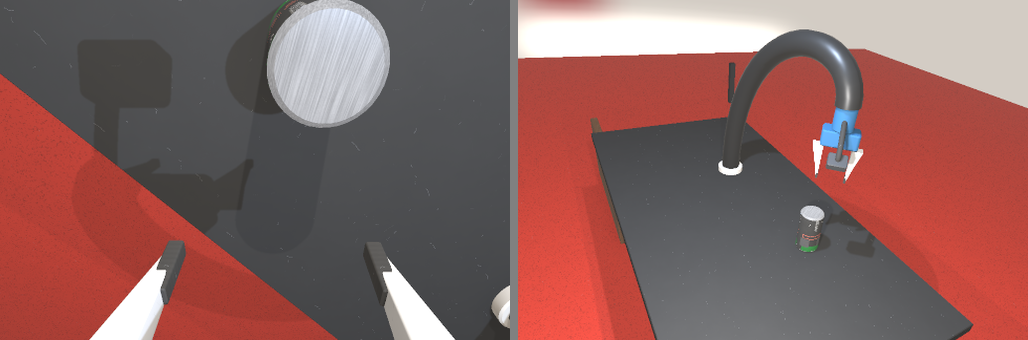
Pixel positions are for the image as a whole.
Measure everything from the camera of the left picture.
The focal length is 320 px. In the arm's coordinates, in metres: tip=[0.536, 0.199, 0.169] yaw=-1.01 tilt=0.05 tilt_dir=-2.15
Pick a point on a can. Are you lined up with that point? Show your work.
Can: pixel (326, 59)
Where the gripper would land: (271, 98)
Gap right in the image ≈ 0.027 m
Gap up in the image ≈ 0.056 m
Image right, in the arm's axes = (cos(yaw), sin(yaw)) = (cos(-1.01), sin(-1.01)) = (0.532, -0.847)
Image up, in the arm's axes = (-sin(yaw), cos(yaw)) = (0.847, 0.532)
Move = gap right · image right + gap up · image up = 0.027 · (0.532, -0.847) + 0.056 · (0.847, 0.532) = (0.062, 0.007) m
New position = tip + move = (0.536, 0.199) + (0.062, 0.007) = (0.598, 0.206) m
Distance to move = √(0.062² + 0.007²) = 0.062 m
Lined up (within 0.02 m)? 0.062 ≥ 0.02, so no
